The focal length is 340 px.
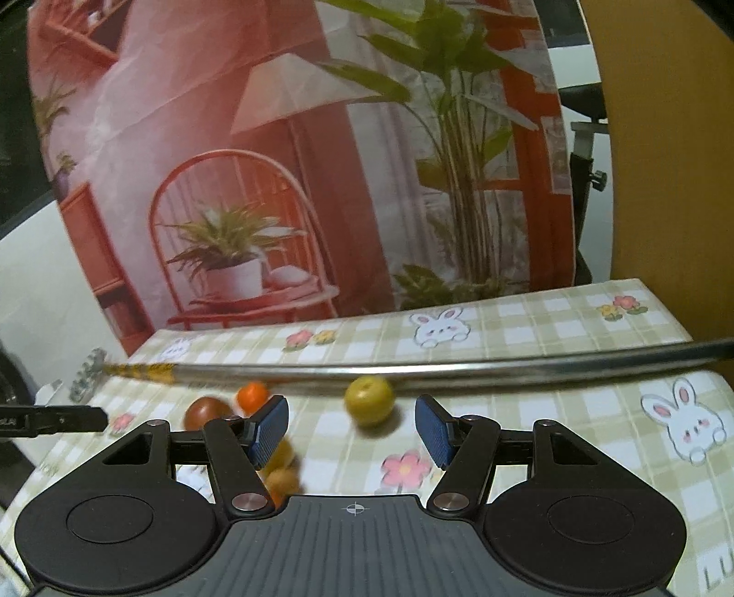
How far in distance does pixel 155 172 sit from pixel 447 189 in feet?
2.00

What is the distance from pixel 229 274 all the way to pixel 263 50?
482 millimetres

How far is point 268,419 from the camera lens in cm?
11.0

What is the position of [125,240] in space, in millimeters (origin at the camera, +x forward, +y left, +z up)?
(707, 568, 200)

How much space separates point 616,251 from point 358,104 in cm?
49.6

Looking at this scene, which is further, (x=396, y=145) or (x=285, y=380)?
(x=396, y=145)

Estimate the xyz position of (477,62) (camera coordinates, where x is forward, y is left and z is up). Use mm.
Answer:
(434, -213, 441)

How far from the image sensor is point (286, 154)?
575mm

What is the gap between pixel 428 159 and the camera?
0.55 metres

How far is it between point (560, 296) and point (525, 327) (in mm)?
98

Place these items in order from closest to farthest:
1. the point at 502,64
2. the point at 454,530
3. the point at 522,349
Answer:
the point at 454,530
the point at 522,349
the point at 502,64

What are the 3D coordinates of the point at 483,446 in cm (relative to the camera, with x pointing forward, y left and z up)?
(7.9, -3.3, -3.2)

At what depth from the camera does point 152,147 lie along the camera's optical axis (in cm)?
58.1

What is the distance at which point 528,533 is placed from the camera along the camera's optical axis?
44 mm

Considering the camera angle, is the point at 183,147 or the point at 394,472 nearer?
the point at 394,472

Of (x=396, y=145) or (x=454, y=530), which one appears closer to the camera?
(x=454, y=530)

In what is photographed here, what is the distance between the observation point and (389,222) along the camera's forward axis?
0.62 meters

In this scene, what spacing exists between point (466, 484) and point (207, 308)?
81.8cm

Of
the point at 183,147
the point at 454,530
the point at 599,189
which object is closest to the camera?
the point at 454,530

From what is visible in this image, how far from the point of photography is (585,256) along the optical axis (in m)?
0.86

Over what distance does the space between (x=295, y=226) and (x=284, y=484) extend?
0.51m

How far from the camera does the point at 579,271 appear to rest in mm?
839

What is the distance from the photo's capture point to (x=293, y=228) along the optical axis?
2.147 ft
